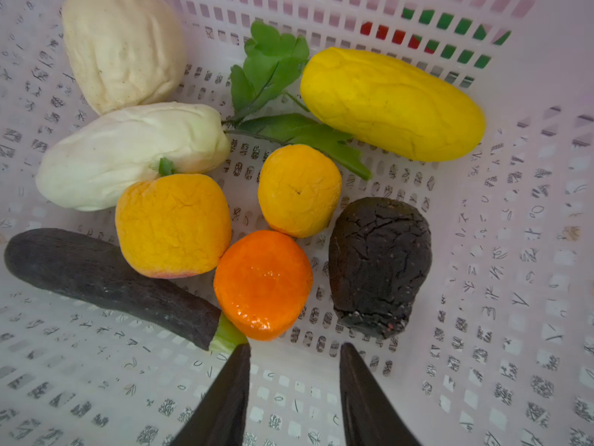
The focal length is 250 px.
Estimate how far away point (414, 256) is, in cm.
12.5
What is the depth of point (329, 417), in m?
0.173
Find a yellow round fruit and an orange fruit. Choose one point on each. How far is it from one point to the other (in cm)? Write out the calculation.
Yellow round fruit: at (300, 177), depth ≈ 14.0 cm
Orange fruit: at (263, 274), depth ≈ 13.6 cm
Difference in the image plane ≈ 5.4 cm
Depth difference = 14.0 − 13.6 = 0.4 cm
Straight-line distance = √(difference in the image plane² + depth difference²) = √(5.4² + 0.4²) = 5.4 cm
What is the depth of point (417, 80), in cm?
14.6
